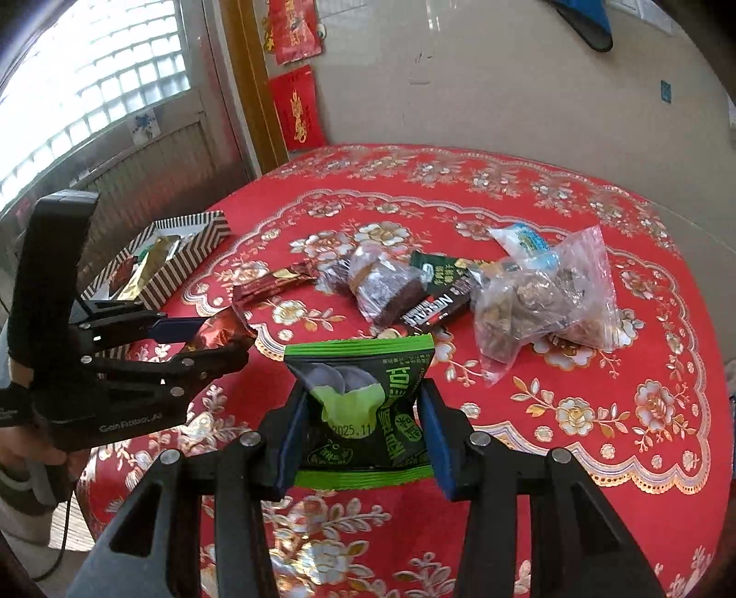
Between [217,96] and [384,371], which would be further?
[217,96]

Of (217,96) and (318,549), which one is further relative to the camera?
(217,96)

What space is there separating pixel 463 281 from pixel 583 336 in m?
0.10

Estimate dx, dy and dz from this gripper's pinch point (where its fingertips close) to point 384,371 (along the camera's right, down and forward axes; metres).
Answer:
(0.006, -0.014, -0.025)

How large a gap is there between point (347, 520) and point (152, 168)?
786 millimetres

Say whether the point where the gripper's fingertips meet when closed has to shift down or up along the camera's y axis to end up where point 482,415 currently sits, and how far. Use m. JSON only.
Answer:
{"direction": "down", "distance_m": 0.027}

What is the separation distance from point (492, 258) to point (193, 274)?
0.35 metres

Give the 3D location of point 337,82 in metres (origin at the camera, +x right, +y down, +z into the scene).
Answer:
(-0.070, -0.579, 0.542)

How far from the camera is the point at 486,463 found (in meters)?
0.06

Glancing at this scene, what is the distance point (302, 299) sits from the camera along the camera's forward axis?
0.813ft

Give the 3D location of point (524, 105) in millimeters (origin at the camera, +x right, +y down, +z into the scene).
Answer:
(323, -417, 392)

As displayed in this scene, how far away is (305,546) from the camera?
0.365 ft

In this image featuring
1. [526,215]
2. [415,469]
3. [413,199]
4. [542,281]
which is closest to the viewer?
[415,469]

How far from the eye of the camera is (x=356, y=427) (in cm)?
9.3

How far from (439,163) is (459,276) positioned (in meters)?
0.35

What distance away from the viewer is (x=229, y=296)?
0.875 feet

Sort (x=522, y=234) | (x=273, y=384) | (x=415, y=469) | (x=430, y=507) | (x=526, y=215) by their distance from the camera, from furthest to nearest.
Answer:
(x=526, y=215) > (x=522, y=234) > (x=273, y=384) > (x=430, y=507) > (x=415, y=469)

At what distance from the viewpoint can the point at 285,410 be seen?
0.09m

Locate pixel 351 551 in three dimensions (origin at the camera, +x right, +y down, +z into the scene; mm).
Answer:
(-7, 125, 108)

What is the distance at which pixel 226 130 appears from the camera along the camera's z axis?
62.2 cm

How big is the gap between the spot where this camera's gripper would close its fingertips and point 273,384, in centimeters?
9.2

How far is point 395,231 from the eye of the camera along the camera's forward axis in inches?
12.03

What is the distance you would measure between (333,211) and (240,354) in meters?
0.25

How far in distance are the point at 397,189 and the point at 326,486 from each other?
0.39 metres

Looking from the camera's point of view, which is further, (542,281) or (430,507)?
(542,281)

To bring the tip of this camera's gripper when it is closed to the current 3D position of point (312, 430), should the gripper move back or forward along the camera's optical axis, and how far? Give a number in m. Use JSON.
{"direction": "back", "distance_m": 0.030}

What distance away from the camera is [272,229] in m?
0.35
